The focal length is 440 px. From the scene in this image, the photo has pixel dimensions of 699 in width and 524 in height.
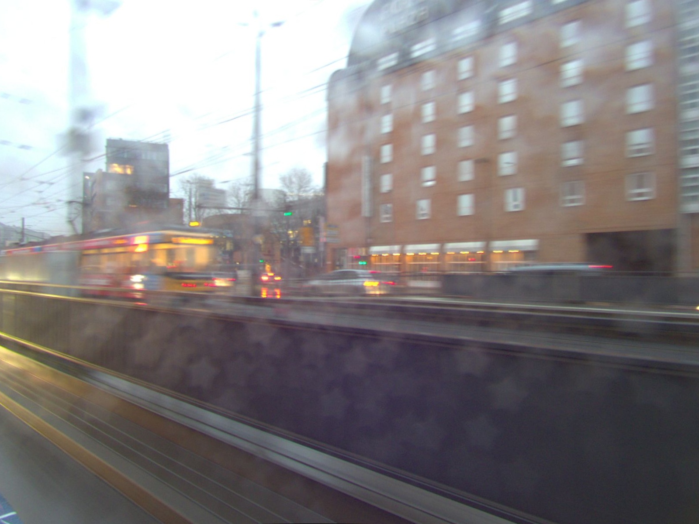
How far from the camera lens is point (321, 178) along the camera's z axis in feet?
133

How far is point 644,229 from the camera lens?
95.1 feet

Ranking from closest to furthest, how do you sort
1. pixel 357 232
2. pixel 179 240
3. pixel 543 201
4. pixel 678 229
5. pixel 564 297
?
pixel 564 297
pixel 179 240
pixel 678 229
pixel 543 201
pixel 357 232

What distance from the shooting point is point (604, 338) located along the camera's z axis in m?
9.65

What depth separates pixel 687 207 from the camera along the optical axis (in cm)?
2779

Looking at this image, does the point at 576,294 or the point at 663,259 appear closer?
the point at 576,294

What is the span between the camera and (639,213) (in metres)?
29.1

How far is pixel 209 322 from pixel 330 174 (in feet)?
118

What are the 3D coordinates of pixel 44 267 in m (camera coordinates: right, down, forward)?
(-18.91, 0.31, 25.74)

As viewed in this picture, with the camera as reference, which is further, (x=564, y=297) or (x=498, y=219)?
(x=498, y=219)

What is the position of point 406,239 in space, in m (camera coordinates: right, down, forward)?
(5.12, -2.01, 39.78)

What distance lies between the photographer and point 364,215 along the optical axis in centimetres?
4151

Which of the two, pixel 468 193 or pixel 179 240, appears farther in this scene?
pixel 468 193

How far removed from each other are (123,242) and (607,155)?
98.8 ft

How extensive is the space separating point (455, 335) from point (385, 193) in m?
32.6

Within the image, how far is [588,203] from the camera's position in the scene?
30.9 metres

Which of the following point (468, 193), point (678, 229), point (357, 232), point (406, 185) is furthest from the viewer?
point (357, 232)

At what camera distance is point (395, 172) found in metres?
40.7

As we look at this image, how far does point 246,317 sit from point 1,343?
21.8ft

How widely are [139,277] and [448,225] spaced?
26348 millimetres

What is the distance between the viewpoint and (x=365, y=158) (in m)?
3.17

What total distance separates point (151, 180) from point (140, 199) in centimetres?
383

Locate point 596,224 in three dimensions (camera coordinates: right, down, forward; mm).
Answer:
(16509, -2465, 30573)
